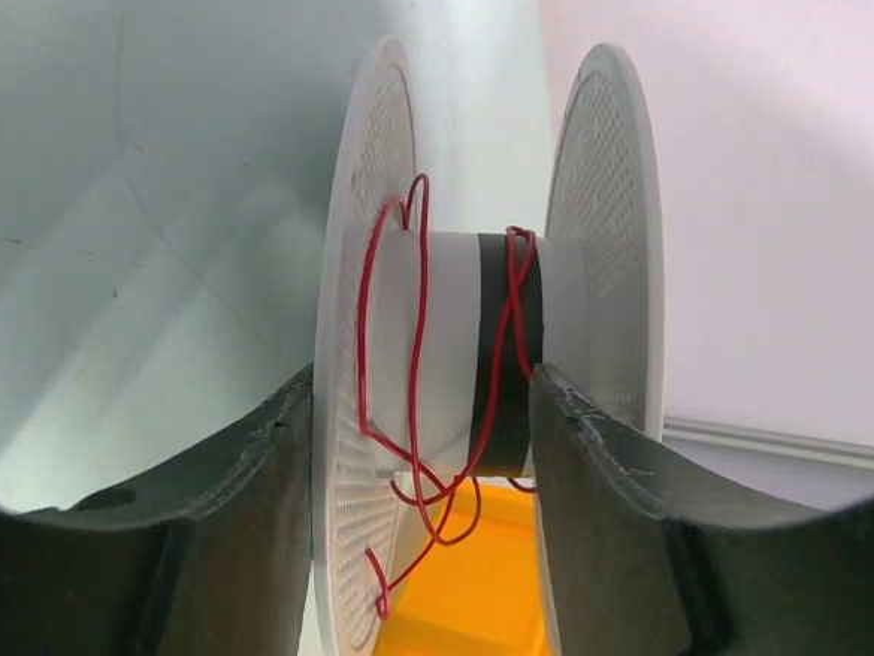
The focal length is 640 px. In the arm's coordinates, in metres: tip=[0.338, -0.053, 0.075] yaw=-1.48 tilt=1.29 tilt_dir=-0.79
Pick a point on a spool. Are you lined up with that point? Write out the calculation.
Spool: at (590, 290)
Where the gripper would land if lowered straight down: (361, 371)
Error right in the picture ~ 0.045 m
Error up in the picture ~ 0.015 m
Picture right, in the arm's axes = (cos(yaw), sin(yaw)) = (cos(-1.48), sin(-1.48)) = (0.091, -0.996)
Picture up, in the arm's axes = (-sin(yaw), cos(yaw)) = (0.996, 0.091)
Move = error right * picture right + error up * picture up = 0.045 * (0.091, -0.996) + 0.015 * (0.996, 0.091) = (0.019, -0.043) m
Target = tip + move = (0.338, -0.053) + (0.019, -0.043) = (0.357, -0.096) m
Distance to move = sqrt(0.019**2 + (-0.043)**2) = 0.047 m
Lined up (within 0.02 m)? 0.047 >= 0.02, so no
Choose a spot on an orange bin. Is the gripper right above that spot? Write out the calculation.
Orange bin: at (468, 611)
Where the gripper would land if lowered straight down: (361, 371)
Error right in the picture ~ 0.135 m
Error up in the picture ~ -0.172 m
Picture right, in the arm's axes = (cos(yaw), sin(yaw)) = (cos(-1.48), sin(-1.48)) = (0.091, -0.996)
Picture up, in the arm's axes = (-sin(yaw), cos(yaw)) = (0.996, 0.091)
Move = error right * picture right + error up * picture up = 0.135 * (0.091, -0.996) + (-0.172) * (0.996, 0.091) = (-0.159, -0.150) m
Target = tip + move = (0.338, -0.053) + (-0.159, -0.150) = (0.179, -0.203) m
Distance to move = sqrt((-0.159)**2 + (-0.150)**2) = 0.219 m
Lined up (within 0.02 m)? 0.219 >= 0.02, so no
